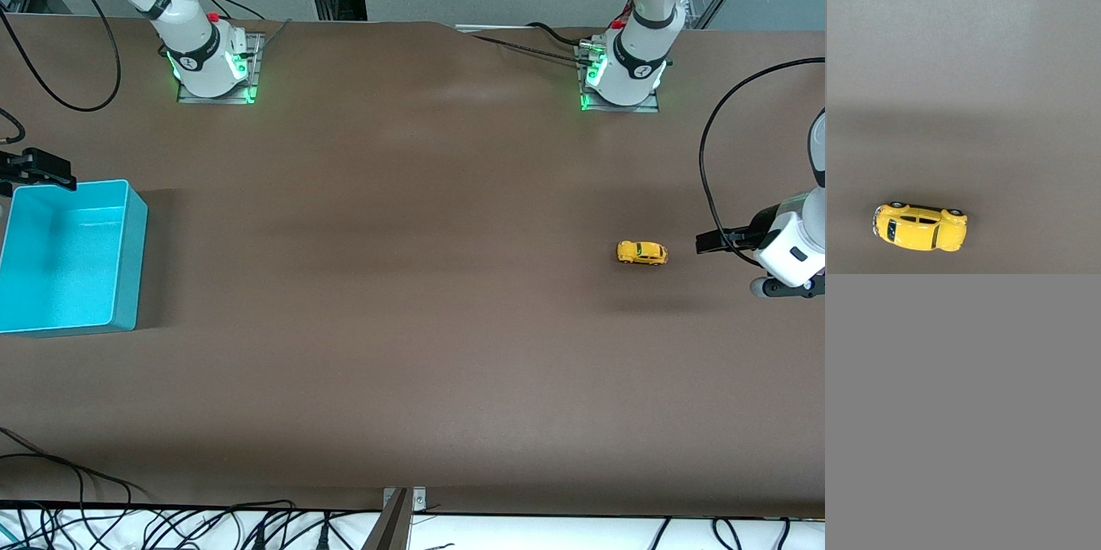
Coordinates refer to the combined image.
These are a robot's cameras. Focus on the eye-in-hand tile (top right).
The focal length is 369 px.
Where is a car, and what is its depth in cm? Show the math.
Location: (919, 227)
Edges: (872, 221), (965, 234)
Size in pixels = sqrt((965 - 872)^2 + (234 - 221)^2) = 94 px
Physical size: about 10.9 cm
Distance = focal length * physical size / size in pixels = 369 * 10.9 / 94 = 42.8 cm
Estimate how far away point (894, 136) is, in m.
0.412
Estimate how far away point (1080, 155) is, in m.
0.416
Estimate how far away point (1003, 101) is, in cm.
39.9
